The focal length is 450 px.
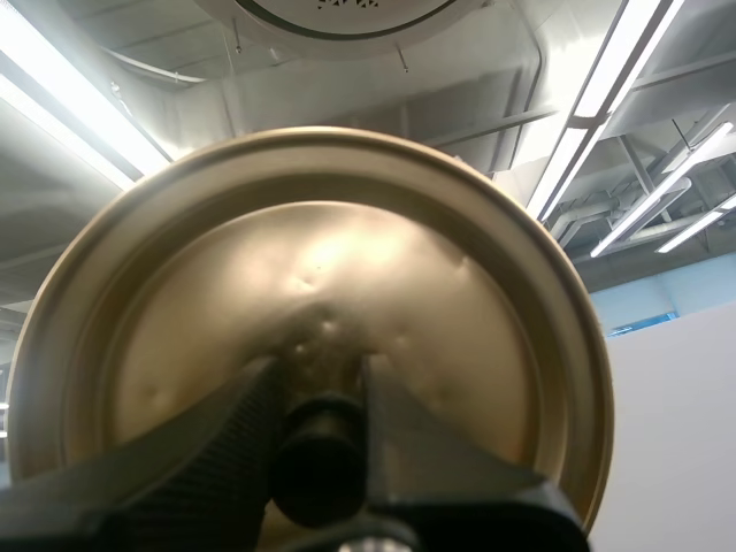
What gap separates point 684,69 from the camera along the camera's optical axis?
2159 mm

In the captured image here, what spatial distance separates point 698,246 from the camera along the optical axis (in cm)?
469.9

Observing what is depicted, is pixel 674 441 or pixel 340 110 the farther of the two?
pixel 340 110

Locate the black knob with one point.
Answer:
(321, 460)

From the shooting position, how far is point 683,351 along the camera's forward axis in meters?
0.508

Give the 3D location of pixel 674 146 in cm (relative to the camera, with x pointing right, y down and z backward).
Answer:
(218.4, -93.8, -323.9)

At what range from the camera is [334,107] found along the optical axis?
2.223 metres

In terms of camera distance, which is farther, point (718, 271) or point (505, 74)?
point (718, 271)

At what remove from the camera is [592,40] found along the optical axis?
6.794 ft

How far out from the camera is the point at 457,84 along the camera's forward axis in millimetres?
2202

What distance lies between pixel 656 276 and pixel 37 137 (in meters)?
5.272

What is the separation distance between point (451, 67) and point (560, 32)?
508 millimetres

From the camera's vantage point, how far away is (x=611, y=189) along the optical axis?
4033 millimetres

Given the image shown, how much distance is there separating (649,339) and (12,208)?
2.974 metres

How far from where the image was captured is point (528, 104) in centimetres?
236.5

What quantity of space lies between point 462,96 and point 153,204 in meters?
2.364

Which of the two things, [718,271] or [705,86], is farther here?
[718,271]

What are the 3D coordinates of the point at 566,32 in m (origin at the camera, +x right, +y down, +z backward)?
(0.871, -1.108, -2.026)

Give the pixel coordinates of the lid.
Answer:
[461, 346]
